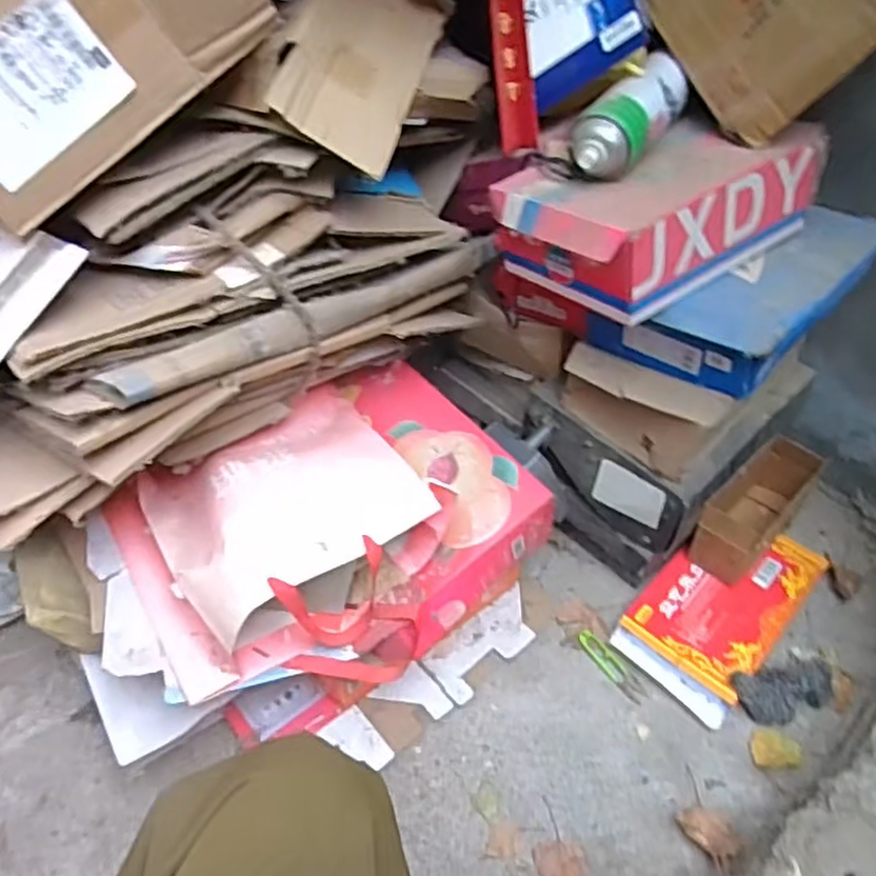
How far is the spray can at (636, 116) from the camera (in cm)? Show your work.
Edges: (577, 169), (680, 67)
Physical span ≈ 17.3 cm
Span in pixels = √((680 − 577)² + (169 − 67)²) = 145 px
Focal length ≈ 730 px
Depth = focal length × physical span / span in pixels = 730 × 17.3 / 145 = 87.1 cm
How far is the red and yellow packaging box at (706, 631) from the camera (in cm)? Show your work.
Edges: (785, 534), (674, 697)
Physical span ≈ 28.6 cm
Span in pixels = √((785 − 674)² + (697 − 534)²) = 197 px
Depth = focal length × physical span / span in pixels = 730 × 28.6 / 197 = 106.0 cm
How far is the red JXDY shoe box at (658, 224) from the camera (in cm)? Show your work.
Edges: (497, 247), (828, 151)
Physical span ≈ 42.0 cm
Span in pixels = √((828 − 497)² + (247 − 151)²) = 345 px
Depth = focal length × physical span / span in pixels = 730 × 42.0 / 345 = 88.9 cm
